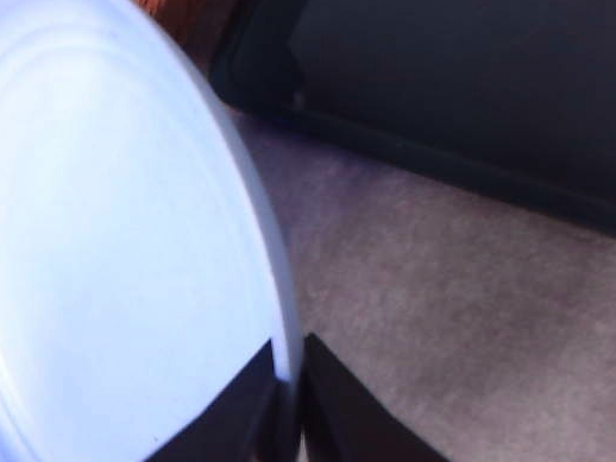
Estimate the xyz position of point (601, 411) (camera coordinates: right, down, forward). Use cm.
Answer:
(11.0, 6.8, 20.6)

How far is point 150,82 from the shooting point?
13.2 centimetres

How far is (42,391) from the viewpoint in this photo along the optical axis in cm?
18.4

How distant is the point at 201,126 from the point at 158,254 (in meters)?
0.06

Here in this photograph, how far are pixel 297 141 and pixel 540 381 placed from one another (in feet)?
0.52

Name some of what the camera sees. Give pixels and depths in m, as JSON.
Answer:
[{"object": "blue plate", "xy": [80, 236], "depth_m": 0.165}]

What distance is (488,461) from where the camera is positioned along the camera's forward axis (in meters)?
0.22

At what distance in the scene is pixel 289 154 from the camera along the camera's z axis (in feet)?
0.92

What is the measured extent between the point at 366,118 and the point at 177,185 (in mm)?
151

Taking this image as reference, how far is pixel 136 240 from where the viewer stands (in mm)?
148

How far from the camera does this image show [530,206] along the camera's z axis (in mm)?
226

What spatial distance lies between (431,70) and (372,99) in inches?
1.18

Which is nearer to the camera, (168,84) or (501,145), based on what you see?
(168,84)

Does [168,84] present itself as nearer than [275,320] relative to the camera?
No

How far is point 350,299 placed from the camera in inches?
9.98

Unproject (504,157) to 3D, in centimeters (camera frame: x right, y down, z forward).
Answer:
(8.5, -3.2, 23.5)

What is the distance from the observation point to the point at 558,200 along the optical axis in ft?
0.73

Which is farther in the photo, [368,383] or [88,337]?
[368,383]
